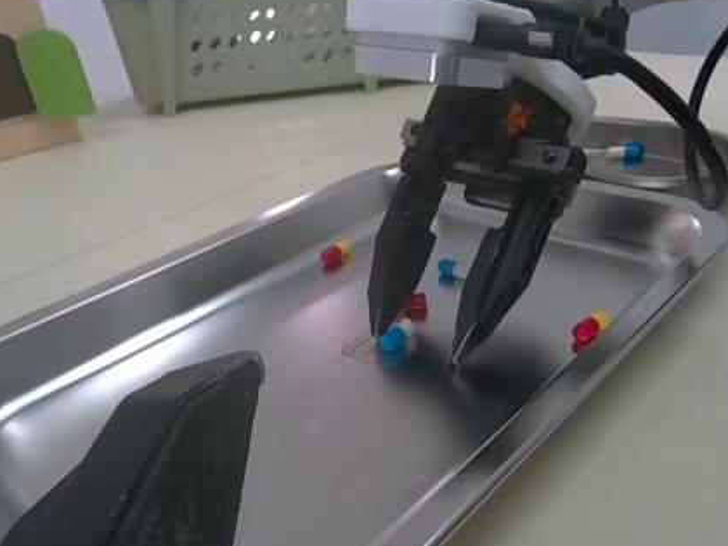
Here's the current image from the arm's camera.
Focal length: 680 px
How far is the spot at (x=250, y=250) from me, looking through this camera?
Roughly 345 millimeters.
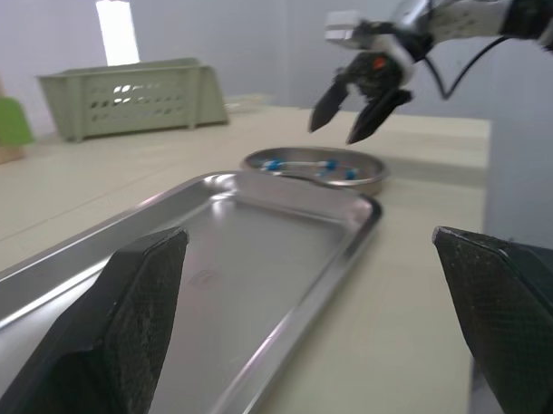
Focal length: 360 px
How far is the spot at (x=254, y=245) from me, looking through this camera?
Roughly 300 millimeters.
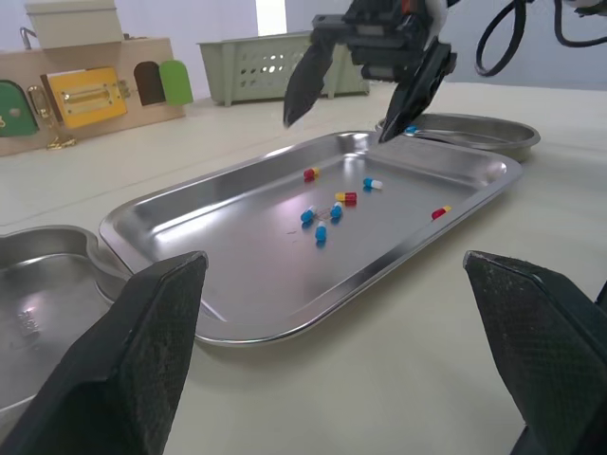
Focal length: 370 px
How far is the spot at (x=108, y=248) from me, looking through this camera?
Roughly 245 millimeters.
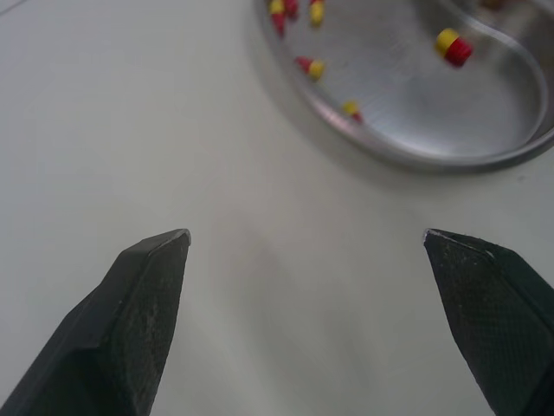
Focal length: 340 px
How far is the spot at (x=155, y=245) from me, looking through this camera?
Roughly 79 millimeters.
